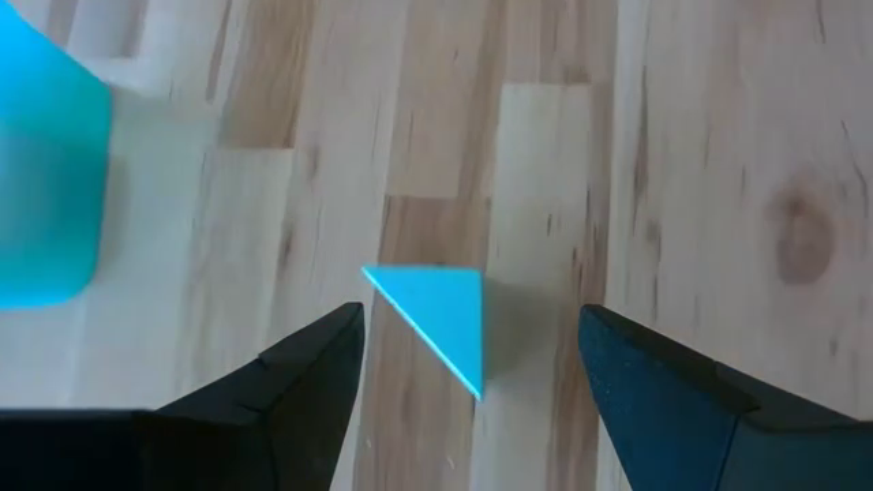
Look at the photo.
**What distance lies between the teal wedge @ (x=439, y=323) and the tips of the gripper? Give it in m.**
0.034

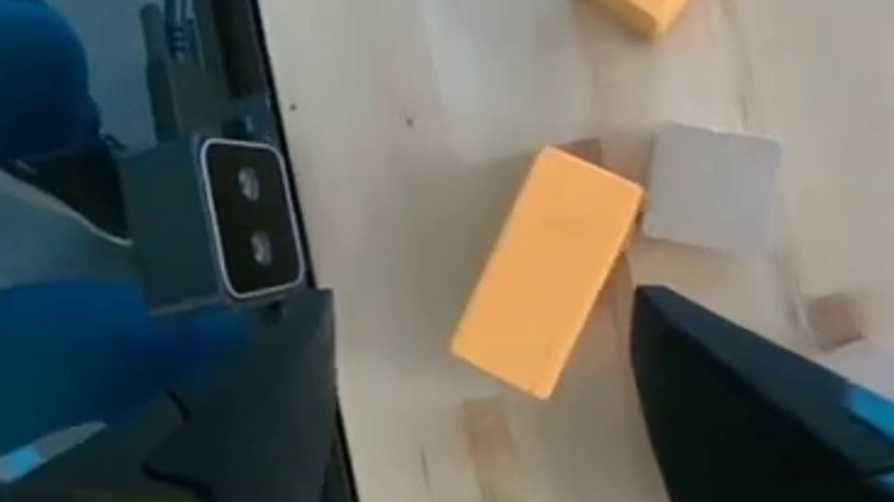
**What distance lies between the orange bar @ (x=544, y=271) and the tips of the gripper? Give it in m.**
0.094

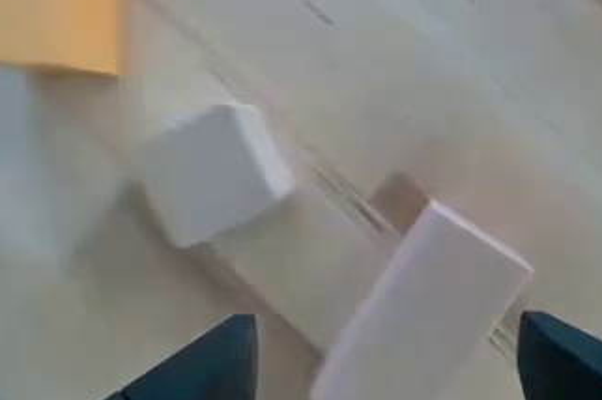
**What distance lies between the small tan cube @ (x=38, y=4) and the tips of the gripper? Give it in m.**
0.121

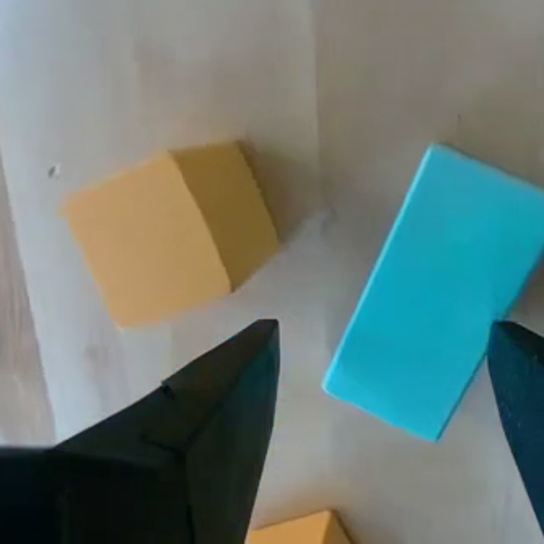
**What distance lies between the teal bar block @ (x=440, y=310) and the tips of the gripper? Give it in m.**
0.013

